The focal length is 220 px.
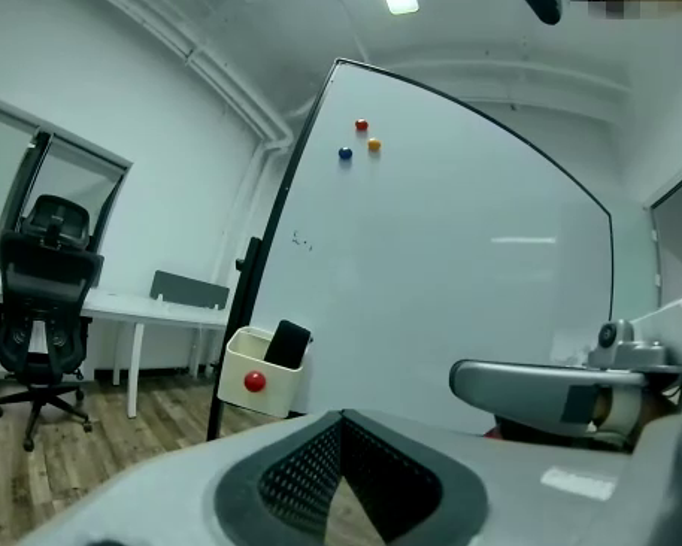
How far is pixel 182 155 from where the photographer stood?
1.71 meters

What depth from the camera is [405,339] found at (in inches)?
16.83

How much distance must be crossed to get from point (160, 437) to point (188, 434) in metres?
0.20

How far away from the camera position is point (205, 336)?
84.49 inches

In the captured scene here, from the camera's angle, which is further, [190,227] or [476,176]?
[190,227]

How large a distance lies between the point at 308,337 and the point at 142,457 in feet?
4.68

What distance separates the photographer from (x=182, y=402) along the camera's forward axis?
145.8 cm

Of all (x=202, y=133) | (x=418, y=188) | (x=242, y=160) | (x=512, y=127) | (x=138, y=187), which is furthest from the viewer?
(x=242, y=160)

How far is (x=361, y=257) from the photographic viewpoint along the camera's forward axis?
0.44m

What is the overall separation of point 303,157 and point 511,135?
628 mm

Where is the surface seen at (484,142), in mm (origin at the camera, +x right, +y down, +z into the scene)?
(389, -368, 532)

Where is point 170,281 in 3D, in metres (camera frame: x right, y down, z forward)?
(-1.533, 0.033, 1.740)

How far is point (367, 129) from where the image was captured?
0.49 metres

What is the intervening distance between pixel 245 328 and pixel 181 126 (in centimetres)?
227.1

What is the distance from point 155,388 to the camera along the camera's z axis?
1460 millimetres

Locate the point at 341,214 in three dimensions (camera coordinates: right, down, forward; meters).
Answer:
(0.000, -0.119, 0.450)

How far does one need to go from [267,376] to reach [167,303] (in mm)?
1956

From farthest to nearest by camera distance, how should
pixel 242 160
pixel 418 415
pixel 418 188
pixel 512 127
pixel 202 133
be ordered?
pixel 242 160 → pixel 202 133 → pixel 512 127 → pixel 418 188 → pixel 418 415

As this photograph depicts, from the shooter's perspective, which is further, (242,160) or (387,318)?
(242,160)

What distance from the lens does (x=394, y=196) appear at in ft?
1.54

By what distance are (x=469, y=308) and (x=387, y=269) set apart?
0.675 ft

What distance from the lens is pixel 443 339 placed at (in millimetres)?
437
